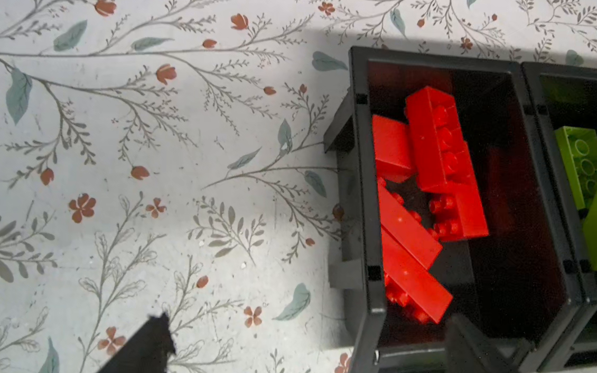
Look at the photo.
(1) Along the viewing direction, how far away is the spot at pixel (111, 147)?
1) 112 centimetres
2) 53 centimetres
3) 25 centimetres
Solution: 3)
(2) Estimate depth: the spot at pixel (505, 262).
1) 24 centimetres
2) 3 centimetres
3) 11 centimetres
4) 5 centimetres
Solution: 1)
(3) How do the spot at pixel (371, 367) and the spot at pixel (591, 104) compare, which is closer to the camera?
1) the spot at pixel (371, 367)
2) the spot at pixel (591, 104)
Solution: 1)
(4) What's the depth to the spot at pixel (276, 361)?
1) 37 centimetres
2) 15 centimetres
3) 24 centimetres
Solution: 3)
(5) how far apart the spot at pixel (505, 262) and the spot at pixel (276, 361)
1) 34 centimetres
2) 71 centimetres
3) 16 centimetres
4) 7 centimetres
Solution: 3)
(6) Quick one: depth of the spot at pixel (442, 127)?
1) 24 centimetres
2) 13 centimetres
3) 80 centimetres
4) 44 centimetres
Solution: 1)
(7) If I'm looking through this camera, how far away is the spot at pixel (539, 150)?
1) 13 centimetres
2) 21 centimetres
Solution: 2)
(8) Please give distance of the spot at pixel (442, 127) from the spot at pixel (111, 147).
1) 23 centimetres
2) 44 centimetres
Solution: 1)
